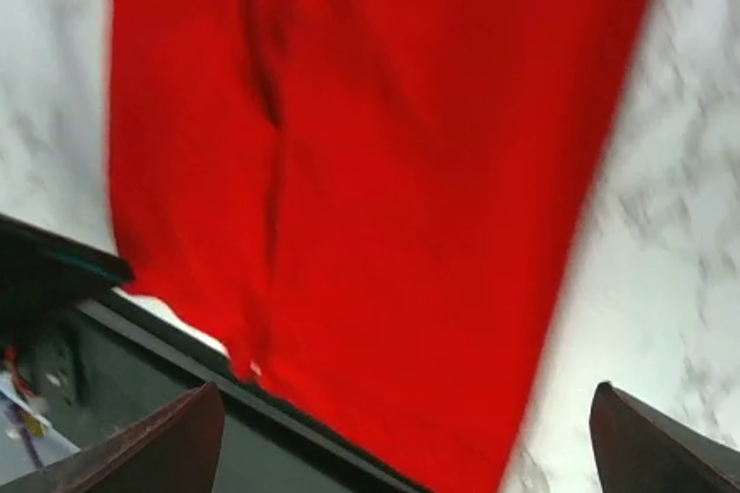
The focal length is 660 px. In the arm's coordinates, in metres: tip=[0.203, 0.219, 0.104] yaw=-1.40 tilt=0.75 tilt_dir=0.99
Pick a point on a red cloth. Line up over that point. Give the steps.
Red cloth: at (366, 96)
Spot straight below the gripper: (559, 290)
Gap right in the image ≈ -0.073 m
Gap up in the image ≈ 0.060 m
Image right, in the arm's axes = (cos(yaw), sin(yaw)) = (cos(-1.40), sin(-1.40)) = (0.170, -0.985)
Image up, in the arm's axes = (-sin(yaw), cos(yaw)) = (0.985, 0.170)
Move = gap right × image right + gap up × image up = -0.073 × (0.170, -0.985) + 0.060 × (0.985, 0.170) = (0.047, 0.082) m
Target = tip + move = (0.203, 0.219) + (0.047, 0.082) = (0.250, 0.301) m
Distance to move = √(0.047² + 0.082²) = 0.095 m
Lined up already (within 0.02 m)? 0.095 ≥ 0.02, so no
